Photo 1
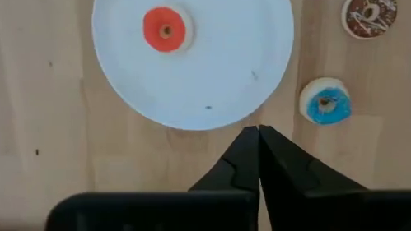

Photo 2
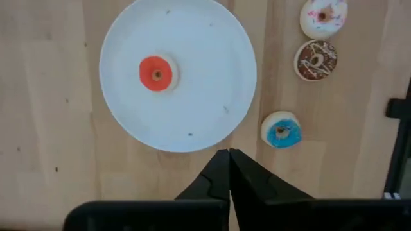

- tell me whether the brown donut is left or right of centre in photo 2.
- right
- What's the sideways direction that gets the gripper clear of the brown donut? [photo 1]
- left
